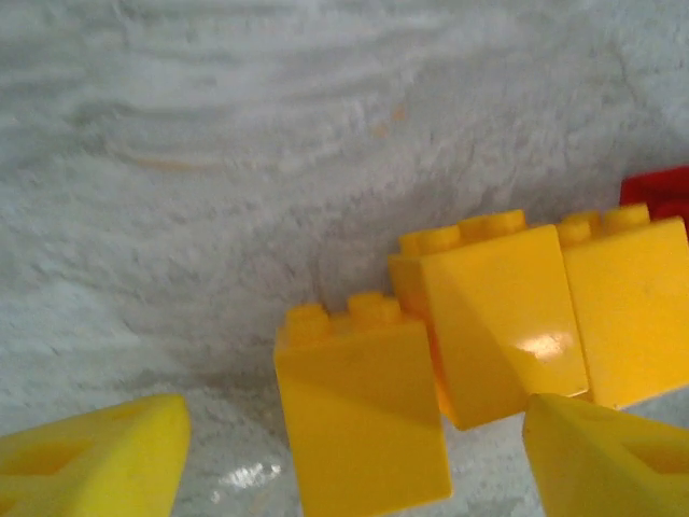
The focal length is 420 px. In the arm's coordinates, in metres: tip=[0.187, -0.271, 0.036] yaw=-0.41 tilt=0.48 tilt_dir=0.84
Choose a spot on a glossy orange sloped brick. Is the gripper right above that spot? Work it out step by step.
Glossy orange sloped brick: at (361, 421)
Where the gripper would land: (355, 418)
Offset right in the image ≈ 0.001 m
Offset up in the image ≈ 0.001 m
Image right, in the arm's axes = (cos(yaw), sin(yaw)) = (cos(-0.41), sin(-0.41)) = (0.917, -0.399)
Image up, in the arm's axes = (-sin(yaw), cos(yaw)) = (0.399, 0.917)
Move = offset right × image right + offset up × image up = 0.001 × (0.917, -0.399) + 0.001 × (0.399, 0.917) = (0.001, 0.001) m
Goal = tip + move = (0.187, -0.271) + (0.001, 0.001) = (0.188, -0.270) m
Length of the move = √(0.001² + 0.001²) = 0.001 m
Lined up (within 0.02 m)? 0.001 < 0.02, so yes
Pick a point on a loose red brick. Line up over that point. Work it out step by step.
Loose red brick: at (657, 194)
Where the gripper would land: (355, 418)
Offset right in the image ≈ 0.088 m
Offset up in the image ≈ 0.053 m
Image right, in the arm's axes = (cos(yaw), sin(yaw)) = (cos(-0.41), sin(-0.41)) = (0.917, -0.399)
Image up, in the arm's axes = (-sin(yaw), cos(yaw)) = (0.399, 0.917)
Move = offset right × image right + offset up × image up = 0.088 × (0.917, -0.399) + 0.053 × (0.399, 0.917) = (0.102, 0.013) m
Goal = tip + move = (0.187, -0.271) + (0.102, 0.013) = (0.289, -0.258) m
Length of the move = √(0.102² + 0.013²) = 0.103 m
Lined up already (within 0.02 m)? 0.103 ≥ 0.02, so no
